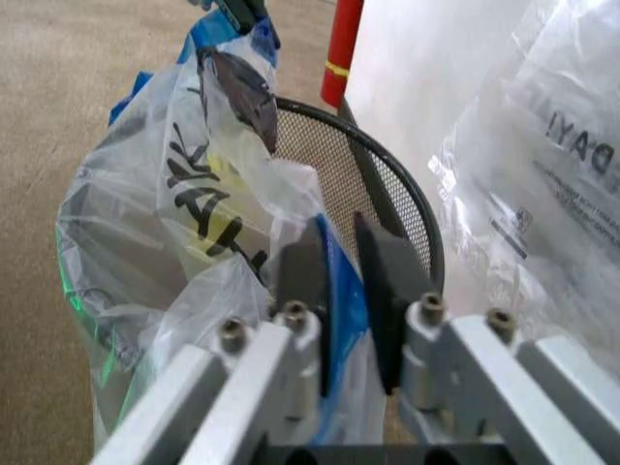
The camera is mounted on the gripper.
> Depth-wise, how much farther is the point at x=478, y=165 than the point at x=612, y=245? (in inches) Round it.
4 inches
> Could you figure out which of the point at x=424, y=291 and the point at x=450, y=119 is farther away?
The point at x=450, y=119
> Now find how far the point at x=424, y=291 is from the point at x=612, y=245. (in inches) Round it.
8 inches
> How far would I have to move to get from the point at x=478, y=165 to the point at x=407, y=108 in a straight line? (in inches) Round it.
12 inches
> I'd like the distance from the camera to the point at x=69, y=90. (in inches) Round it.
29 inches
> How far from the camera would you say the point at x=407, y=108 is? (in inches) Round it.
24 inches
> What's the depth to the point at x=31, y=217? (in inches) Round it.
19 inches
